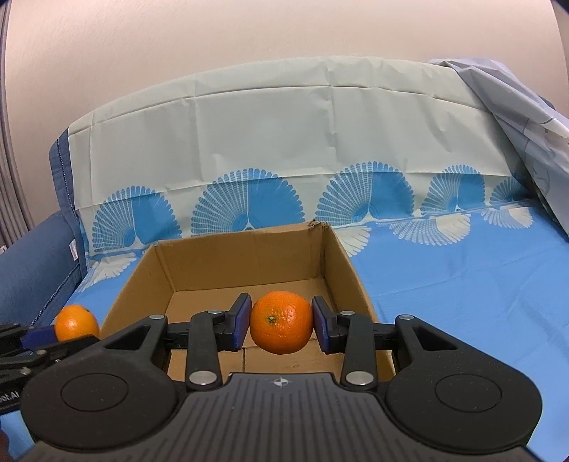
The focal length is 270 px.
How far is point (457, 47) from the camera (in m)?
0.610
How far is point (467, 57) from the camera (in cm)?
61.8
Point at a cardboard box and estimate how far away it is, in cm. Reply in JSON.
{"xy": [182, 278], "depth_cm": 43.2}
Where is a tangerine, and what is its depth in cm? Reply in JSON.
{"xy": [281, 323], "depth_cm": 11.4}
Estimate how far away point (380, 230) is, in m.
0.599
